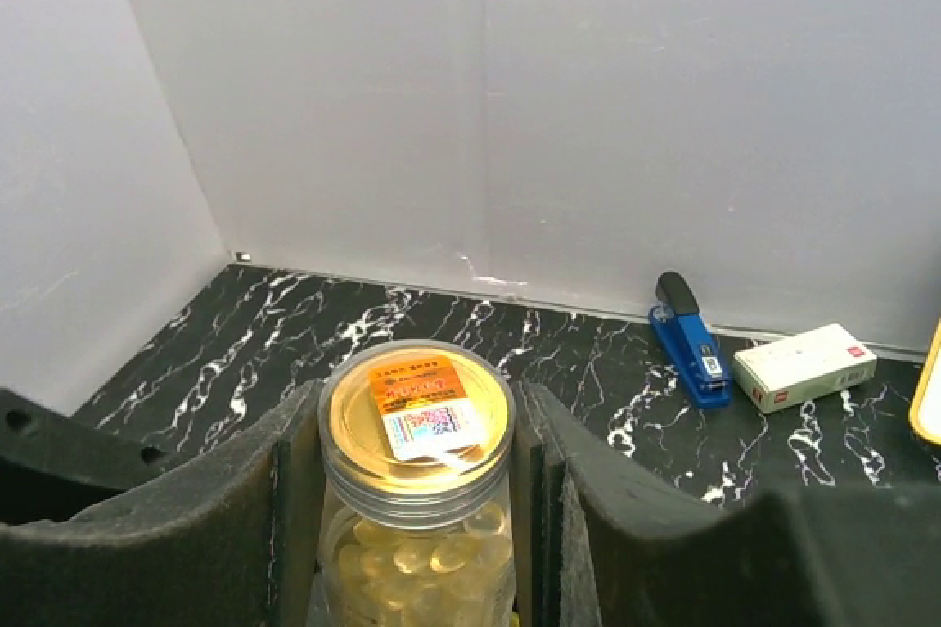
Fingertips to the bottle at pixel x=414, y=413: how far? 0.022 m
